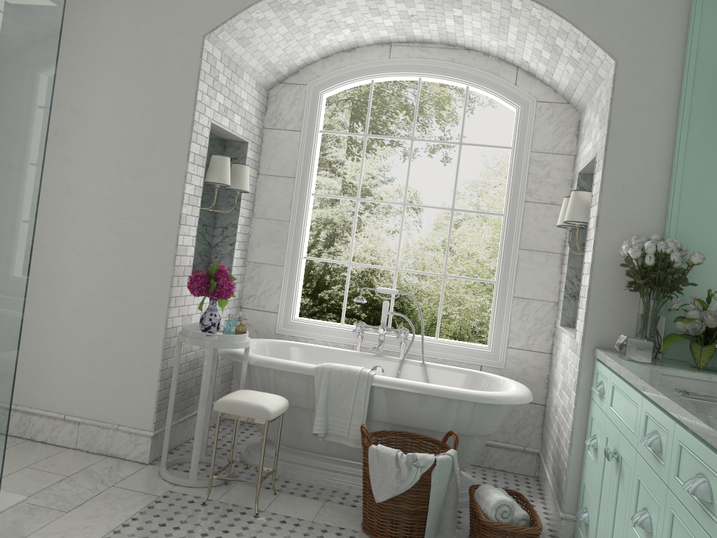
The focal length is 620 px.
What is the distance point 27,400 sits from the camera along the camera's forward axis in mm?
4113

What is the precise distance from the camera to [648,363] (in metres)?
2.99

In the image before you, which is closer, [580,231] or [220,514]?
[220,514]

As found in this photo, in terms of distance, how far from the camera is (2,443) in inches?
108

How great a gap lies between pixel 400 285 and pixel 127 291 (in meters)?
6.38

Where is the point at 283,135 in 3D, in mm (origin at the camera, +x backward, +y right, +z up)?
(-5115, -615, 885)

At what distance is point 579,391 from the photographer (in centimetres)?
345

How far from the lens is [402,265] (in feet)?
32.8

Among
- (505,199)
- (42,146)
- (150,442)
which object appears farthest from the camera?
(505,199)

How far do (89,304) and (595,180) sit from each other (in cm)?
326

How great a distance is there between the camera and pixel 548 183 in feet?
15.4

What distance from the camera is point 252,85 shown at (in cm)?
482

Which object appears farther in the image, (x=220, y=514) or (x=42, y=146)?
(x=220, y=514)

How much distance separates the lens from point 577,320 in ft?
12.1

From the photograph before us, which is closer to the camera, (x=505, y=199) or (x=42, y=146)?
(x=42, y=146)

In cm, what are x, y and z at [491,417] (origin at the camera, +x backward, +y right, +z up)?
(-380, 81, -107)

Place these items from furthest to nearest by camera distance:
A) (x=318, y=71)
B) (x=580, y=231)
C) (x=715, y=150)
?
1. (x=318, y=71)
2. (x=580, y=231)
3. (x=715, y=150)

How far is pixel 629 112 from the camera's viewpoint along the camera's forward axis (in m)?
3.46

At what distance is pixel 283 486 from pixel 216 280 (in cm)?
135

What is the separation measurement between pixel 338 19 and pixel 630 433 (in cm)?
330

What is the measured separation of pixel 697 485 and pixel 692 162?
2137 mm

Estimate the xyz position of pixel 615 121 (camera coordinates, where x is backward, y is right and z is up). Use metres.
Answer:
(-3.47, 1.44, 0.68)

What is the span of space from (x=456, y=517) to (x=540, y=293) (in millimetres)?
1936
